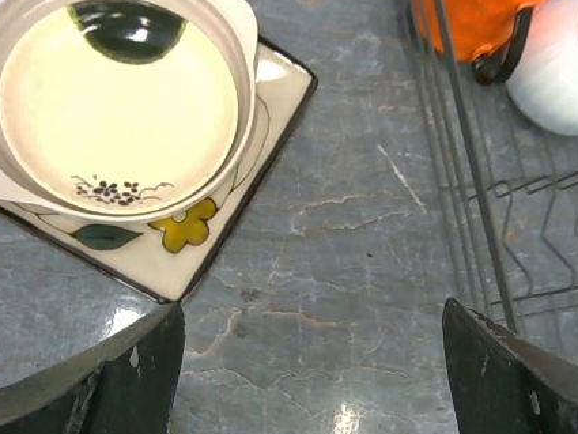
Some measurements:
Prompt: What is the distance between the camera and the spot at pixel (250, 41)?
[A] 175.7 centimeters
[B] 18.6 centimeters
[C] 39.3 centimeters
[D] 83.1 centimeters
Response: [C] 39.3 centimeters

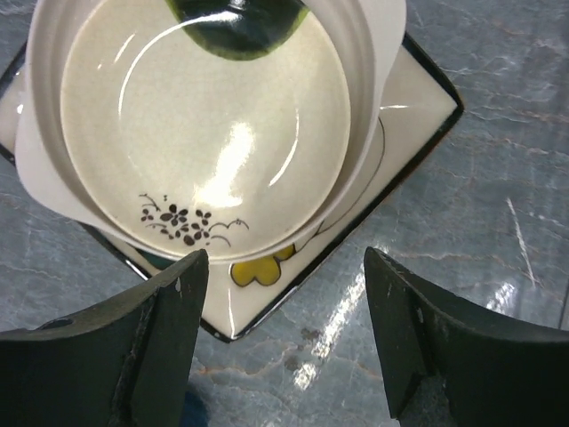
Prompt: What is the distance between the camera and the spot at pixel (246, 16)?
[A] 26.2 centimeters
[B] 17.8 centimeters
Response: [B] 17.8 centimeters

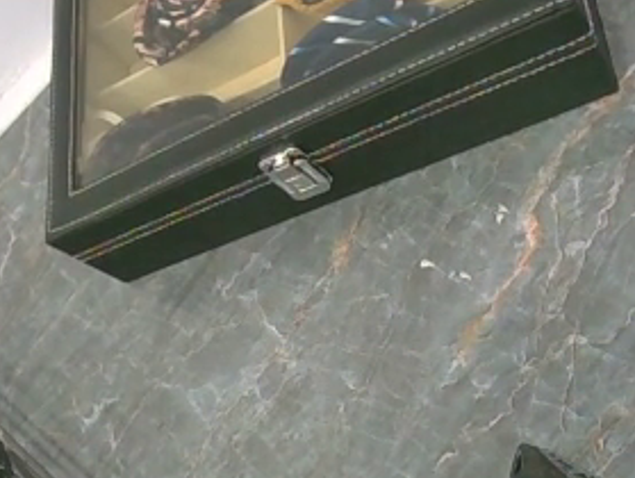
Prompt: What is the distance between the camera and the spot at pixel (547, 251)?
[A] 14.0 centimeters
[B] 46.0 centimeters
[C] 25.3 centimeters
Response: [B] 46.0 centimeters

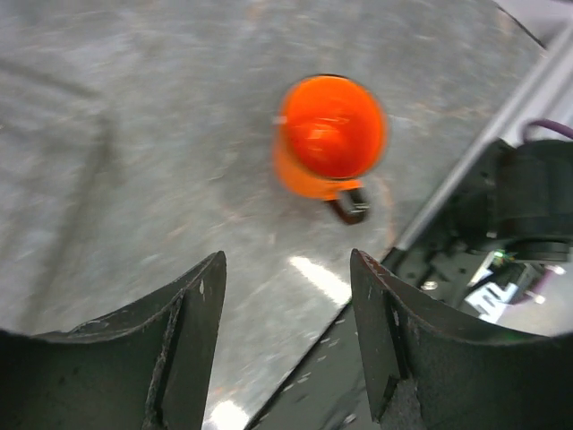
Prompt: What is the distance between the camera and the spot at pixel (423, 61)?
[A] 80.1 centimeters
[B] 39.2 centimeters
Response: [B] 39.2 centimeters

